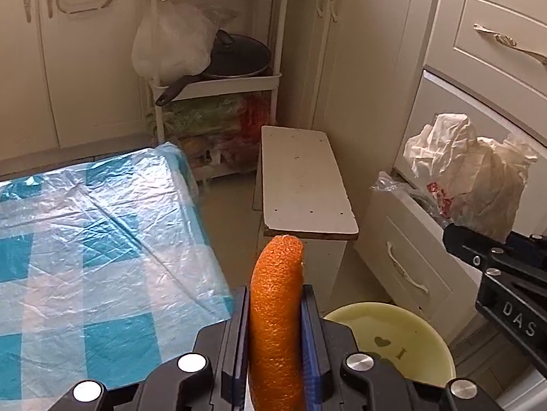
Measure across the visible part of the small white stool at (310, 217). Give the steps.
Real size ≈ 16.9 cm
Edges: (262, 217), (354, 218)
Size in the image = √((354 - 262)² + (218 - 217)²) = 92 px
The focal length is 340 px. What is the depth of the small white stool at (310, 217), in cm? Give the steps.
Depth = focal length × real size / size in the image = 340 × 16.9 / 92 = 62.5 cm
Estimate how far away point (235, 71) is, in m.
0.876
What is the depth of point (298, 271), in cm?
11.4
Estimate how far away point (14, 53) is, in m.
0.738
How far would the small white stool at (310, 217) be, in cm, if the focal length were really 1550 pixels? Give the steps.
Depth = focal length × real size / size in the image = 1550 × 16.9 / 92 = 284.7 cm
